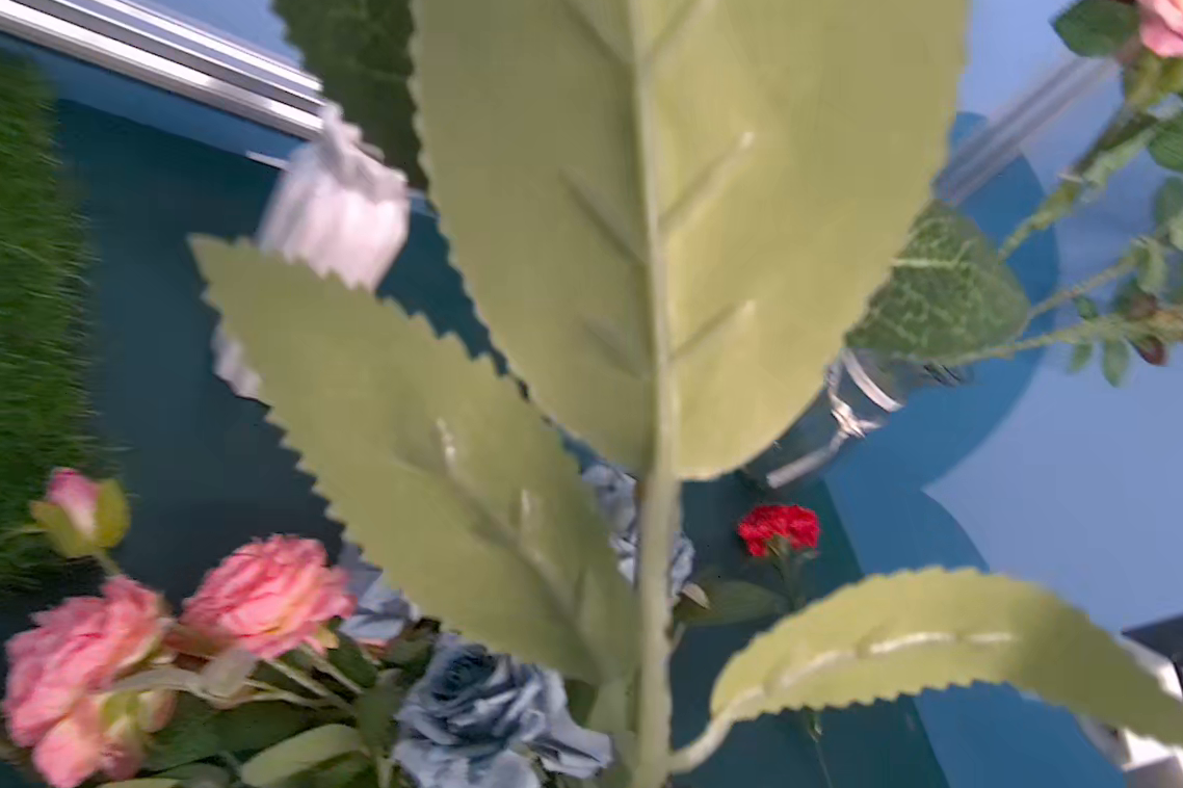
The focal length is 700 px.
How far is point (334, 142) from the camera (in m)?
0.295
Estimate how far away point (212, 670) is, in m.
0.274
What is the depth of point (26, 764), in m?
0.263
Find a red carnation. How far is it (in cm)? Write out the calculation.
Pixel: (778, 527)
Edge pixels: (739, 534), (818, 523)
Size in the image = √((818 - 739)² + (534 - 523)²) = 80 px
True size ≈ 6.8 cm
Distance = focal length · true size / size in the image = 700 · 6.8 / 80 = 59.5 cm
